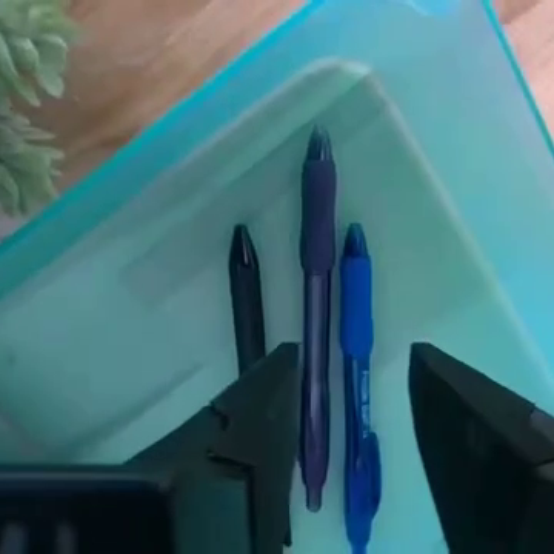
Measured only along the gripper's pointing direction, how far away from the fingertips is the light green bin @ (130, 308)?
About 5.9 cm
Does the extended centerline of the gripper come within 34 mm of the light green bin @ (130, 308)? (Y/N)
N
